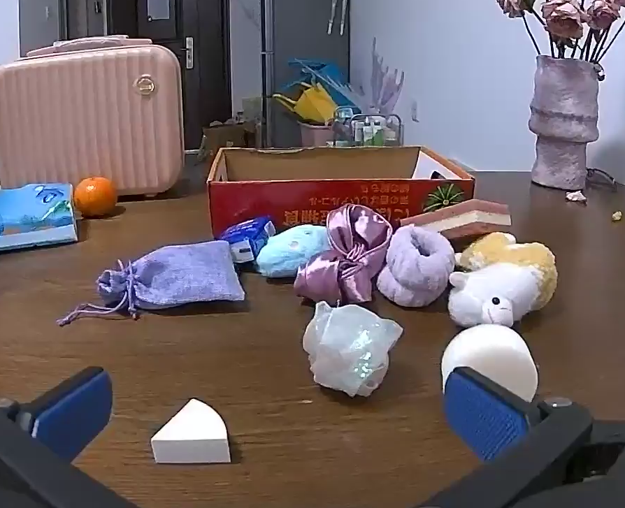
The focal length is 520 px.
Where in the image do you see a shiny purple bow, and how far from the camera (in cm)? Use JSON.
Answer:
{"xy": [346, 262], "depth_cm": 46.0}

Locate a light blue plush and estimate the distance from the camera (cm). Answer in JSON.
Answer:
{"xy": [293, 249], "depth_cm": 50.2}

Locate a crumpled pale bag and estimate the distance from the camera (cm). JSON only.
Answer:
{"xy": [349, 346], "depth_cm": 32.2}

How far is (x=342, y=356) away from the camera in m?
0.32

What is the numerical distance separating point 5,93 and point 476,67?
1434mm

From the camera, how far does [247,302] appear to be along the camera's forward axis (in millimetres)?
471

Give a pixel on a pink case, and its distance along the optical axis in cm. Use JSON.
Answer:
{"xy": [87, 119], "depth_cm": 71.1}

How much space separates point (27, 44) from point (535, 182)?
2852 mm

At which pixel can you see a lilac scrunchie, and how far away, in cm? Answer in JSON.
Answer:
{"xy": [419, 265], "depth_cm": 44.1}

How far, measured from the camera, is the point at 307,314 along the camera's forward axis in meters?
0.45

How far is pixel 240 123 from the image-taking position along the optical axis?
4.63 metres

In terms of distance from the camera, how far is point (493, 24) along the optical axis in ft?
4.74

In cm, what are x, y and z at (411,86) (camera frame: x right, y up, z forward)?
(44.4, 73.6, 221.1)

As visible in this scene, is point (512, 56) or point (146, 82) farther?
point (512, 56)

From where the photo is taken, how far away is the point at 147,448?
0.29 metres

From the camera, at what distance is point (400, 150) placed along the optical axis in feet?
2.71

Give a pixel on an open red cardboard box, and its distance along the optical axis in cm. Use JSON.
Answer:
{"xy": [339, 189], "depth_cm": 61.0}

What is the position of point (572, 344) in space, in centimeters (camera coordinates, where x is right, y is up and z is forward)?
(22.1, -7.7, 40.1)

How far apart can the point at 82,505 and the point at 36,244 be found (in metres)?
0.61

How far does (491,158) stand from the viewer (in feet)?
5.19

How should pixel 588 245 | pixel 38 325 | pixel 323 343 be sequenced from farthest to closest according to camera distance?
pixel 588 245
pixel 38 325
pixel 323 343

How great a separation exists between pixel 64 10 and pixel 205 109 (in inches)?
71.47

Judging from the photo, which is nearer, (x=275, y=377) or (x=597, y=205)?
(x=275, y=377)
